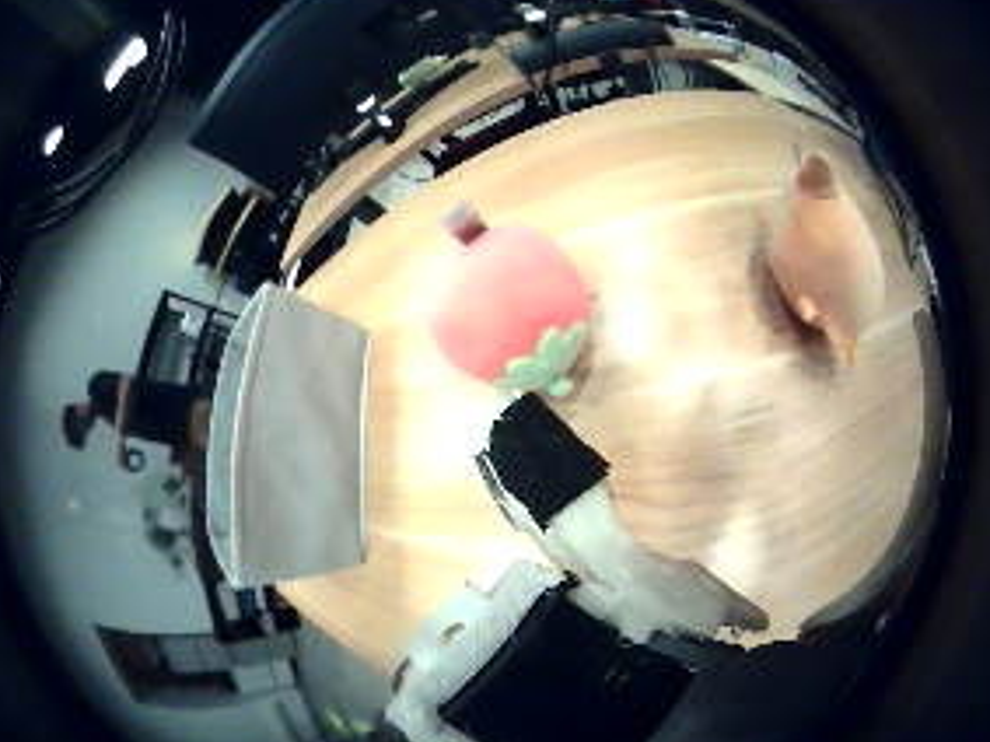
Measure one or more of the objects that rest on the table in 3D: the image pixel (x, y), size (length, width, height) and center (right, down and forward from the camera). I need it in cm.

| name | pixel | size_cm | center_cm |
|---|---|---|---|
| red strawberry plush toy | [512, 313] | [10.6, 10.0, 9.3] | [1.9, -4.0, 19.8] |

